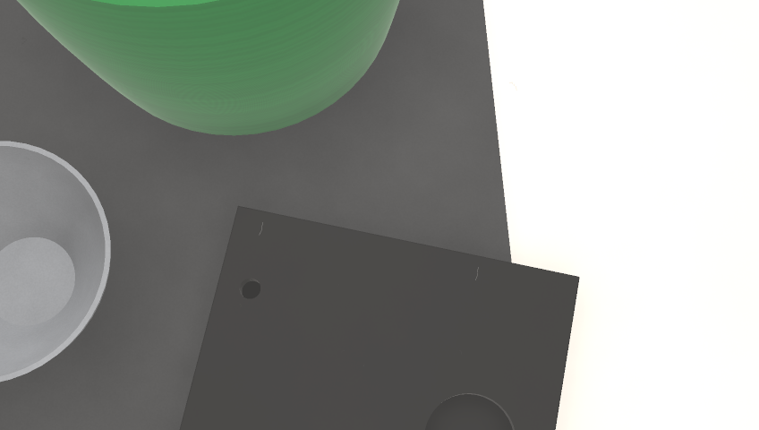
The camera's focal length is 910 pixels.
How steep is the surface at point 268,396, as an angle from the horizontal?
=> 0°.
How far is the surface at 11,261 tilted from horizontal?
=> 0°.
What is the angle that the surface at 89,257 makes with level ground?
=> 56°.
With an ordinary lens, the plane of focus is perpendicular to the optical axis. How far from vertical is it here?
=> 75°.
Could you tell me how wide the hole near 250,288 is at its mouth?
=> 0.3 in.
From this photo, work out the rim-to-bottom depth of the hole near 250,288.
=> 0.3 in.
